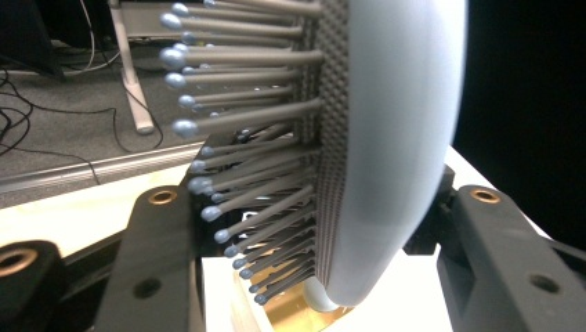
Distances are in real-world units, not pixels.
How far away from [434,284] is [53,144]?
4.597ft

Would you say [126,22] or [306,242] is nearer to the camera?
[306,242]

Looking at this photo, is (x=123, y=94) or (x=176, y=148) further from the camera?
(x=123, y=94)

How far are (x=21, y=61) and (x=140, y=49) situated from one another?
59.4 cm

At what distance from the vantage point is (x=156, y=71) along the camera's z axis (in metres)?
1.612

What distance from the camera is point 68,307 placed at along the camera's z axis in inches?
2.49

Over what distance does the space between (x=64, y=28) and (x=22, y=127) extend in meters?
0.476

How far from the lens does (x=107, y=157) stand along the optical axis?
3.872ft

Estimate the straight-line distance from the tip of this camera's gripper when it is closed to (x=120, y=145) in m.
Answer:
1.334

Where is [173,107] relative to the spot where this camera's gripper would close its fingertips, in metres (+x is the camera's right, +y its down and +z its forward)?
(-0.585, -0.282, 1.341)

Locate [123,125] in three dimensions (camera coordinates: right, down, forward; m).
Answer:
(-0.743, -0.180, 1.307)

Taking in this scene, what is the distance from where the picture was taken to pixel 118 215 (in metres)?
0.346

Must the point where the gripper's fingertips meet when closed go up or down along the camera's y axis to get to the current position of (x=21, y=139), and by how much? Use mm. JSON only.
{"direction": "up", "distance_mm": 102}

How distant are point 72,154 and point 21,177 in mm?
171

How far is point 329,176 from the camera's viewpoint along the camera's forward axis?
0.212 ft

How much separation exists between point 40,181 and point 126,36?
27.76 inches

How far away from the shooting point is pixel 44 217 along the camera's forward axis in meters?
0.327

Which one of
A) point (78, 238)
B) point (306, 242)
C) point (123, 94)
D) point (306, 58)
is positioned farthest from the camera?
point (123, 94)

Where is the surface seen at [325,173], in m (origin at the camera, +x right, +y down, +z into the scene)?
(0.007, 0.002, 0.066)

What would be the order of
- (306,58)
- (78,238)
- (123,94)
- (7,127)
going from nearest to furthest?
1. (306,58)
2. (78,238)
3. (7,127)
4. (123,94)

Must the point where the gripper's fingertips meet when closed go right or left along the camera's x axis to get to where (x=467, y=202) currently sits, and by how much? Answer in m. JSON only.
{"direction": "right", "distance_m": 0.039}

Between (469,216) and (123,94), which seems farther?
(123,94)

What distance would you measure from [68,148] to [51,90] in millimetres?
401

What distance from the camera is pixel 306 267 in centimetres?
9.6

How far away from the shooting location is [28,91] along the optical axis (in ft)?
4.368

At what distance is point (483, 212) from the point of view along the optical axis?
0.235 ft

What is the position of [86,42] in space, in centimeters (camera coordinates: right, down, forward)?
(-97.9, -58.7, 140.7)
